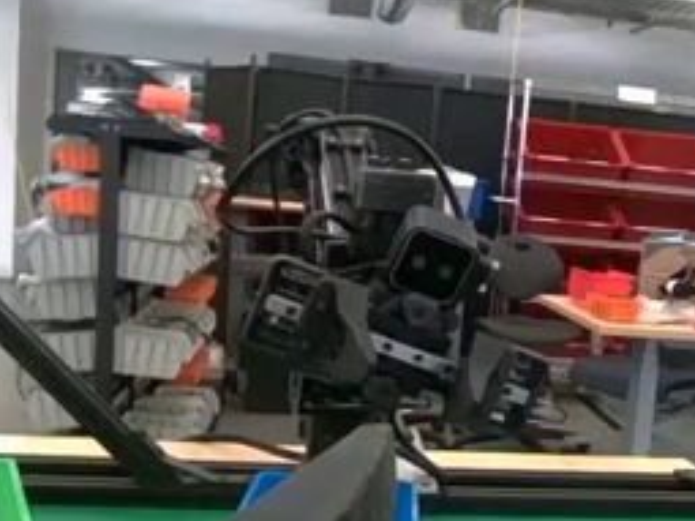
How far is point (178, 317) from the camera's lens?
109.25 inches

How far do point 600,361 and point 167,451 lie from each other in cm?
254.3

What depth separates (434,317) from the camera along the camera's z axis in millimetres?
539

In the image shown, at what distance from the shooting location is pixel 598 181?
11.953 feet

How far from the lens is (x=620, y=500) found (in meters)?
0.726

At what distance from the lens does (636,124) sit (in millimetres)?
4134

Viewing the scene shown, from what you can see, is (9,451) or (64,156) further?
(64,156)

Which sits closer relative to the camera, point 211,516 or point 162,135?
point 211,516

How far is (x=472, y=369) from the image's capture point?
20.03 inches

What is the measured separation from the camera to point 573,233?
3639 millimetres

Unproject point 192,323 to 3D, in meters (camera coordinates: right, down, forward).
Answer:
(-0.457, 0.195, 2.769)

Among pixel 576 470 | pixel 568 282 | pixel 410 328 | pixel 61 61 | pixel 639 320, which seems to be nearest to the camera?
pixel 410 328

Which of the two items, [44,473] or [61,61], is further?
[61,61]

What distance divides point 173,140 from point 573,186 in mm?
1792

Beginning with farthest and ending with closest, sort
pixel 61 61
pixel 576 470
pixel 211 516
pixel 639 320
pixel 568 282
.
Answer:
1. pixel 61 61
2. pixel 568 282
3. pixel 639 320
4. pixel 576 470
5. pixel 211 516

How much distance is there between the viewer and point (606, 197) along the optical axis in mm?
3694

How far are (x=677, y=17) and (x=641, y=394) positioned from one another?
281.0cm

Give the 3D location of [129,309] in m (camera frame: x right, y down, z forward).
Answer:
(-0.626, 0.150, 2.713)

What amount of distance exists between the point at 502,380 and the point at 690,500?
0.319 metres

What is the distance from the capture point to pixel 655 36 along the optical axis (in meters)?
4.699

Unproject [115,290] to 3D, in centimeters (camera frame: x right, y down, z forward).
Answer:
(-63.5, 9.0, 259.7)

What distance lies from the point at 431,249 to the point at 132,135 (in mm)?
2151

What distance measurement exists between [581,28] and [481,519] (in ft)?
14.541
